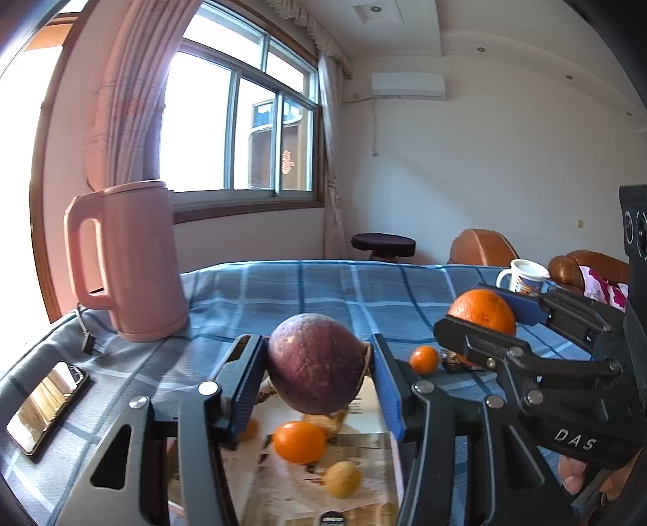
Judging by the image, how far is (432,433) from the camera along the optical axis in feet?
0.177

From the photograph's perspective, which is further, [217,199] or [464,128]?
[464,128]

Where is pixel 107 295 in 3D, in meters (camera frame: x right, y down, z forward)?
(-0.303, 0.027, 0.264)

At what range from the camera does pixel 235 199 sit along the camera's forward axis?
1.456 metres

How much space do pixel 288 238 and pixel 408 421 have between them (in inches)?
76.72

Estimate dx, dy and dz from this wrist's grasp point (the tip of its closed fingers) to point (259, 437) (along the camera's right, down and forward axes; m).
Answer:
(-0.048, 0.102, 0.046)

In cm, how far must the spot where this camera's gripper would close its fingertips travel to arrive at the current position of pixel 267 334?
22.6

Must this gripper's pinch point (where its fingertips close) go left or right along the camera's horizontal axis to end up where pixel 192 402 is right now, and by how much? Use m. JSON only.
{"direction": "left", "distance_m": 0.040}

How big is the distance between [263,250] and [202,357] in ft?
4.800

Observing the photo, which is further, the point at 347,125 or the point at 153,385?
the point at 347,125

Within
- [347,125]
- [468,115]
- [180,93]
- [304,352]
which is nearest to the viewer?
[304,352]

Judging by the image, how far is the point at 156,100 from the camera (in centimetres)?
66.0

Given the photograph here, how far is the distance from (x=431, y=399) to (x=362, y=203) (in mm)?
2650

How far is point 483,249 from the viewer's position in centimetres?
119.4

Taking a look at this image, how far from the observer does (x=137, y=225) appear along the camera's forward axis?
0.266m

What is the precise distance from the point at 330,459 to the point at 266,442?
5.5 cm

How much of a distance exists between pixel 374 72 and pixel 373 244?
6.617 ft

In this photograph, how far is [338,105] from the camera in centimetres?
208.3

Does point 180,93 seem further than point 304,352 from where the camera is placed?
Yes

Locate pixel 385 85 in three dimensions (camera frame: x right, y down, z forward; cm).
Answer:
(71.8, -199.4, 193.1)

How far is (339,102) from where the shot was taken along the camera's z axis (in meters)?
2.095

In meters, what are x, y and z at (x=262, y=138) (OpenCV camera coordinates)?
(-0.403, -1.031, 1.611)

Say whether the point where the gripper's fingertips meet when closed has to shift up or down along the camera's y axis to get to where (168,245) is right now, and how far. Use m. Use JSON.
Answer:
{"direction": "up", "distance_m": 0.082}

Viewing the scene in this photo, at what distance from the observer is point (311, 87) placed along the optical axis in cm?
199.0

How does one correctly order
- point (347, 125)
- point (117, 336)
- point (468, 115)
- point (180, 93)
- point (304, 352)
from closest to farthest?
point (304, 352) → point (117, 336) → point (180, 93) → point (468, 115) → point (347, 125)

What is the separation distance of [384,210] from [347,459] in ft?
8.380

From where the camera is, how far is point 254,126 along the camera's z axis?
150.5 centimetres
